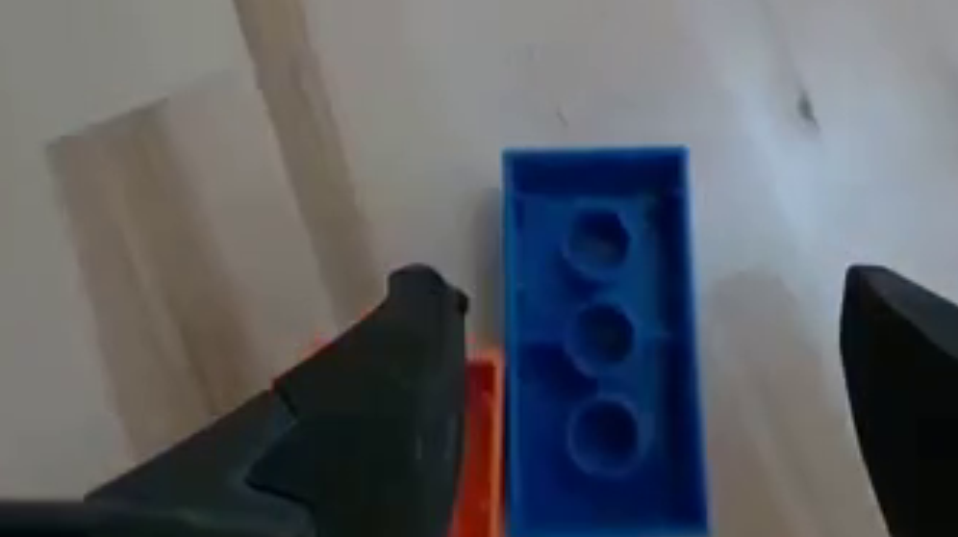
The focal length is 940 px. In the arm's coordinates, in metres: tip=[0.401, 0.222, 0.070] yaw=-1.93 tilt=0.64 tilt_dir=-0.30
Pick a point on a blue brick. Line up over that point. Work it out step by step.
Blue brick: pixel (601, 345)
Going straight down, the gripper lands at: (634, 345)
Error right in the image ≈ -0.006 m
Error up in the image ≈ 0.001 m
Image right, in the arm's axes = (cos(yaw), sin(yaw)) = (cos(-1.93), sin(-1.93)) = (-0.352, -0.936)
Image up, in the arm's axes = (-sin(yaw), cos(yaw)) = (0.936, -0.352)
Move = error right × image right + error up × image up = -0.006 × (-0.352, -0.936) + 0.001 × (0.936, -0.352) = (0.003, 0.005) m
New position = tip + move = (0.401, 0.222) + (0.003, 0.005) = (0.404, 0.227) m
Length of the move = √(0.003² + 0.005²) = 0.006 m
Lined up to begin with (within 0.02 m)? 0.006 < 0.02, so yes
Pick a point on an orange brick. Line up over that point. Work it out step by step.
Orange brick: pixel (480, 498)
Going straight down, the gripper lands at: (634, 345)
Error right in the image ≈ -0.025 m
Error up in the image ≈ -0.024 m
Image right, in the arm's axes = (cos(yaw), sin(yaw)) = (cos(-1.93), sin(-1.93)) = (-0.352, -0.936)
Image up, in the arm's axes = (-sin(yaw), cos(yaw)) = (0.936, -0.352)
Move = error right × image right + error up × image up = -0.025 × (-0.352, -0.936) + (-0.024) × (0.936, -0.352) = (-0.014, 0.032) m
New position = tip + move = (0.401, 0.222) + (-0.014, 0.032) = (0.387, 0.254) m
Length of the move = √((-0.014)² + 0.032²) = 0.035 m
Lined up to begin with (within 0.02 m)? 0.035 ≥ 0.02, so no
